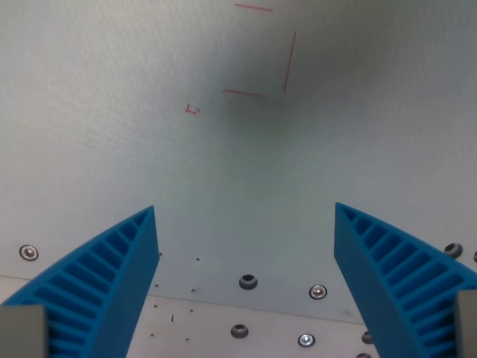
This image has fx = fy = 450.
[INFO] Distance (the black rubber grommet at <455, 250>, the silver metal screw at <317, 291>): 0.136 meters
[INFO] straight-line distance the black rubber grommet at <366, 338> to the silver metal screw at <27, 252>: 0.346 meters
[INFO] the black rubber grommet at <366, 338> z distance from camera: 0.470 meters
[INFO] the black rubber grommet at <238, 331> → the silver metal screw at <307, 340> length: 0.072 meters
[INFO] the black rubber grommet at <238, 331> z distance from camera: 0.466 meters
